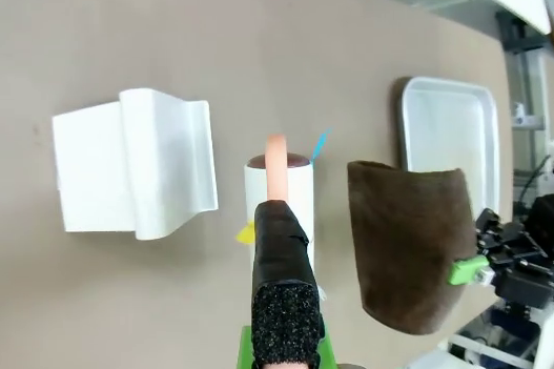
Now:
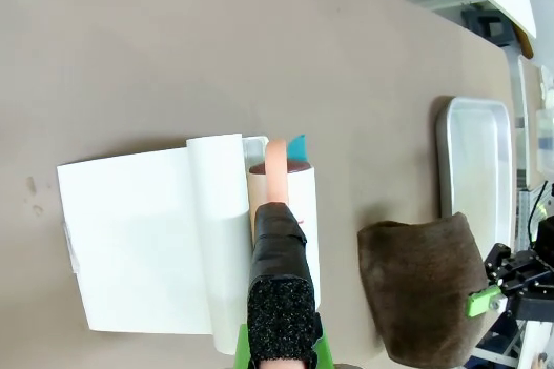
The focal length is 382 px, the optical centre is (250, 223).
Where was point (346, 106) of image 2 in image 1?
[292, 79]
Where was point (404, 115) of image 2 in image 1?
[359, 90]
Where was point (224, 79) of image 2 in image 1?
[178, 57]
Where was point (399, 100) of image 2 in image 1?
[354, 77]
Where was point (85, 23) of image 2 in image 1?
[76, 21]
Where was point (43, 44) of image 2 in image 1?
[47, 36]
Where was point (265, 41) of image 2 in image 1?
[215, 29]
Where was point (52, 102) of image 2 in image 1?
[51, 73]
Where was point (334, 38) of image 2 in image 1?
[283, 24]
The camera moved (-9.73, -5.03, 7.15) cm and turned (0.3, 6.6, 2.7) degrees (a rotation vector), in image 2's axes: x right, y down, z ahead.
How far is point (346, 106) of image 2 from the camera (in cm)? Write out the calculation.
In image 1: (292, 79)
Lens distortion: too large to triangulate
Depth by eye ≈ 34.0 cm
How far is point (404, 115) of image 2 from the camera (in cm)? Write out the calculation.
In image 1: (359, 90)
Lens distortion: too large to triangulate
Depth by eye ≈ 40.0 cm
